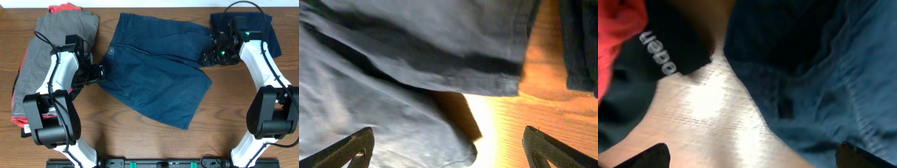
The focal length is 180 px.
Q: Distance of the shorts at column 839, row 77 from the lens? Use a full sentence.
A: In this image, the depth of the shorts at column 839, row 77 is roughly 13.8 centimetres.
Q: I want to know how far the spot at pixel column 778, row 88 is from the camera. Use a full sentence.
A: The z-distance from the camera to the spot at pixel column 778, row 88 is 13.8 centimetres.
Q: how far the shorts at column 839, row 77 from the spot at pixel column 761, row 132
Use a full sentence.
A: Going straight from the shorts at column 839, row 77 to the spot at pixel column 761, row 132 covers 8.0 centimetres.
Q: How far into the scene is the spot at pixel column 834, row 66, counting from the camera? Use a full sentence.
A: In this image, the depth of the spot at pixel column 834, row 66 is roughly 13.3 centimetres.
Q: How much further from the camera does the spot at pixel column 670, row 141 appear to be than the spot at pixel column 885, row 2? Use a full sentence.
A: The additional distance from the camera to the spot at pixel column 670, row 141, beyond the spot at pixel column 885, row 2, is 4.0 centimetres.
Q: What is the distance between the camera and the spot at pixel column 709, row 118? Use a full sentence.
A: The distance from the camera to the spot at pixel column 709, row 118 is 14.8 centimetres.
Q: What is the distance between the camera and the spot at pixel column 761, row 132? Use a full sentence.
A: From where the picture was taken, the spot at pixel column 761, row 132 is about 15.7 centimetres away.
